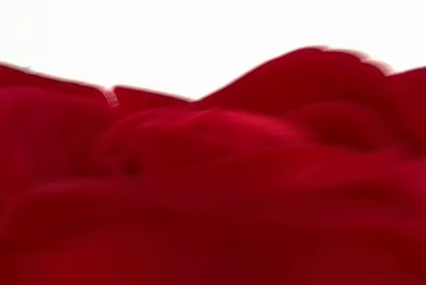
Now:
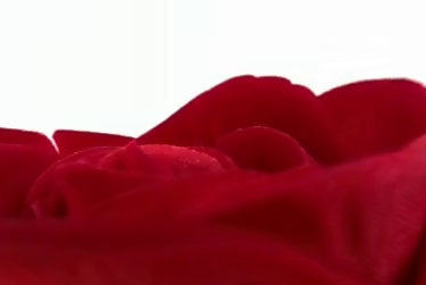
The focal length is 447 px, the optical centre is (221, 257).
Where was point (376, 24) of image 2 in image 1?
out of view
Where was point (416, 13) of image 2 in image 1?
out of view
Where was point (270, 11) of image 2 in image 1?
out of view
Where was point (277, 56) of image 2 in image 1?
out of view
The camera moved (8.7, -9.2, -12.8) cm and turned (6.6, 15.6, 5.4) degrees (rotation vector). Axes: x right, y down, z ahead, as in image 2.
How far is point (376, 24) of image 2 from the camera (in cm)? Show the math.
Same point in image 1: out of view, so can't triangulate
Depth by eye ≈ 20.5 cm
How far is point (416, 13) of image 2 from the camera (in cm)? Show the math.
Same point in image 1: out of view, so can't triangulate
Depth by eye ≈ 20.7 cm
